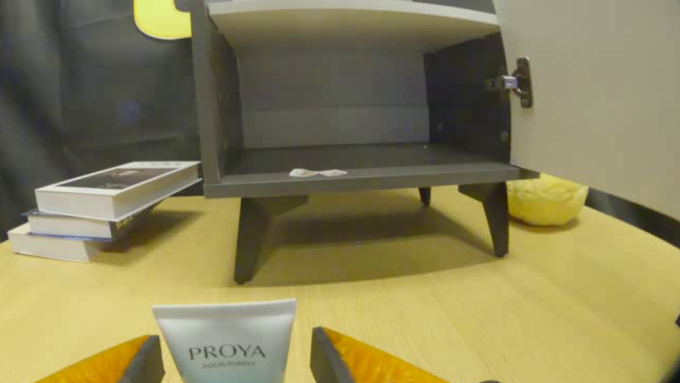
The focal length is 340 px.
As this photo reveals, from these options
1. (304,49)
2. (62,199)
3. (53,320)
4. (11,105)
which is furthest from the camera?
(11,105)

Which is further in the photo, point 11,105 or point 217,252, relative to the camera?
point 11,105

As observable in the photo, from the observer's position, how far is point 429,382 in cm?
10.2

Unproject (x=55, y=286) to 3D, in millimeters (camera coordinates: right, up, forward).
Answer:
(-370, -159, 313)

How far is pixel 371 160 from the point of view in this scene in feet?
1.46

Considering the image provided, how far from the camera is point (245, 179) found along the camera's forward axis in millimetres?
342

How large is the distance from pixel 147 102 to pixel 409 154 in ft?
2.23

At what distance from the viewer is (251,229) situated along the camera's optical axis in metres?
0.38

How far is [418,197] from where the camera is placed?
742 millimetres

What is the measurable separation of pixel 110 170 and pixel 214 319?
573 mm

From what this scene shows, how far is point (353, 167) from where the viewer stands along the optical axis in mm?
400

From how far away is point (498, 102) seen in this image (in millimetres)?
394

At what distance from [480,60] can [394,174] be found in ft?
0.79

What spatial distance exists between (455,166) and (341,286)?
211mm

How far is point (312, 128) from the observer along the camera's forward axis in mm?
601

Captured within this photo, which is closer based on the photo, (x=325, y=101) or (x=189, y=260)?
(x=189, y=260)

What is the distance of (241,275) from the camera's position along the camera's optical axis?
385 millimetres

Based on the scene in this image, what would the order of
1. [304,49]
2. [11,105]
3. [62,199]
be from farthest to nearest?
[11,105] > [304,49] > [62,199]

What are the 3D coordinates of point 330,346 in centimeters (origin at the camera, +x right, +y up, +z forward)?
(0.0, -7.6, 13.3)

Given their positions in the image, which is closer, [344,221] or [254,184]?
[254,184]

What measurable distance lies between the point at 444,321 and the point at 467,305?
43 millimetres

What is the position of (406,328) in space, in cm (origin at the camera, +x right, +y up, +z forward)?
(7.5, -15.3, 31.0)

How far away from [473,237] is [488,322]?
228 mm
